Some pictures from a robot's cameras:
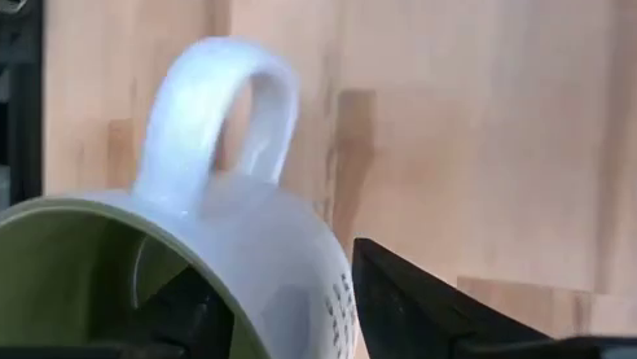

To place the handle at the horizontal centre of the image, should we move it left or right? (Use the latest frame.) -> right
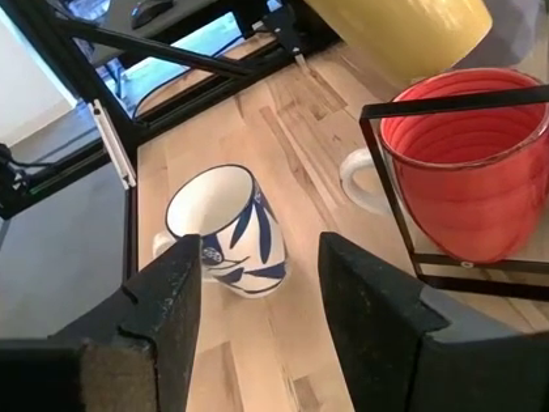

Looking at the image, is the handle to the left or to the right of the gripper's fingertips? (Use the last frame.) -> right
